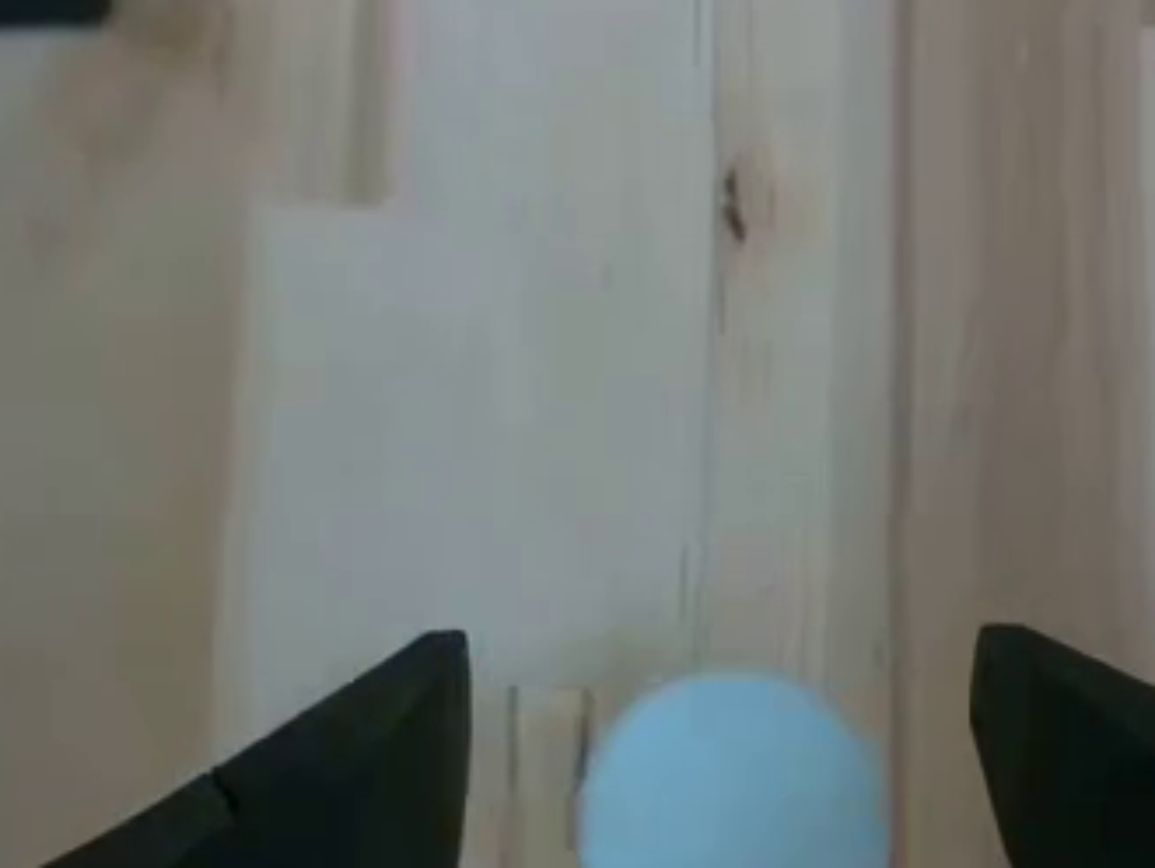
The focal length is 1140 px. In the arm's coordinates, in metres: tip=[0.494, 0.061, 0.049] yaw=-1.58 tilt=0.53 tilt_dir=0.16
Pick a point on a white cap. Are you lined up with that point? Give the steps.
White cap: at (736, 824)
Where the gripper would land: (721, 684)
Gap right in the picture ≈ 0.001 m
Gap up in the picture ≈ -0.011 m
Picture right, in the arm's axes = (cos(yaw), sin(yaw)) = (cos(-1.58), sin(-1.58)) = (-0.009, -1.000)
Picture up, in the arm's axes = (-sin(yaw), cos(yaw)) = (1.000, -0.009)
Move = gap right · picture right + gap up · picture up = 0.001 · (-0.009, -1.000) + (-0.011) · (1.000, -0.009) = (-0.011, -0.001) m
Goal = tip + move = (0.494, 0.061) + (-0.011, -0.001) = (0.483, 0.060) m
Distance to move = √((-0.011)² + (-0.001)²) = 0.011 m
Lined up (within 0.02 m)? 0.011 < 0.02, so yes
